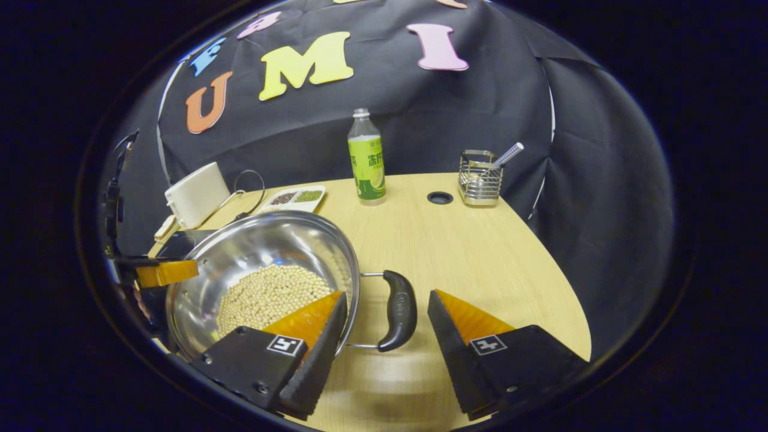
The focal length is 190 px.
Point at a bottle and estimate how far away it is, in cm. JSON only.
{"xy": [367, 159], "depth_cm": 33.4}
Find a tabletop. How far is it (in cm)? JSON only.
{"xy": [480, 252], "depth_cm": 24.6}
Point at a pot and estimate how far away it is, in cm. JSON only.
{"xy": [270, 252], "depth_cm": 24.2}
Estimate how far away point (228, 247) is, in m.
0.22
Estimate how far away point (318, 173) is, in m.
0.63
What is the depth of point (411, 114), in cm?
52.0
